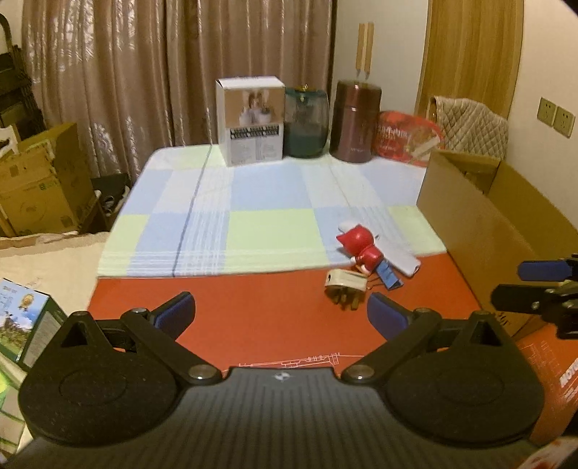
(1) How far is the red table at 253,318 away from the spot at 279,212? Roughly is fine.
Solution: About 21 cm, straight-line.
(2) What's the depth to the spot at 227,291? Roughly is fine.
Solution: It's 34 cm away.
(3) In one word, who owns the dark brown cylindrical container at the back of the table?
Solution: Unknown
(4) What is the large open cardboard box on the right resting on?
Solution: The table
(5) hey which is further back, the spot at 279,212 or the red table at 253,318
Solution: It would be the spot at 279,212.
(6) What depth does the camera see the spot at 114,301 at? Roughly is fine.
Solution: Roughly 31 cm.
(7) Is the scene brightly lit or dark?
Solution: The scene is brightly and fairly evenly lit.
